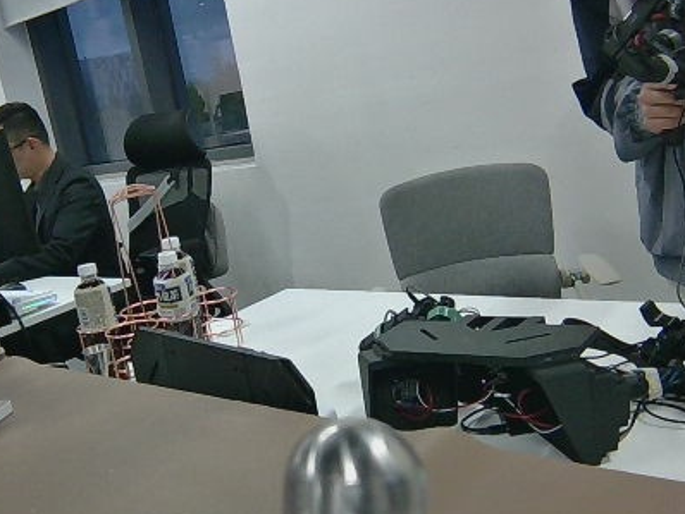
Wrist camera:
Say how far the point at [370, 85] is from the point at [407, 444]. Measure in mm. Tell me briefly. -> approx 2888 millimetres
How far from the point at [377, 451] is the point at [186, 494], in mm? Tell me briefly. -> roughly 653 millimetres
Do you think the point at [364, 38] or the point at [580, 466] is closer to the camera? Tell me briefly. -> Closer: the point at [580, 466]
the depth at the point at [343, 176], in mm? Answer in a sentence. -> That's 3108 millimetres.
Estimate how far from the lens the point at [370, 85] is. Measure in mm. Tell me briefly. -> 2923 millimetres.
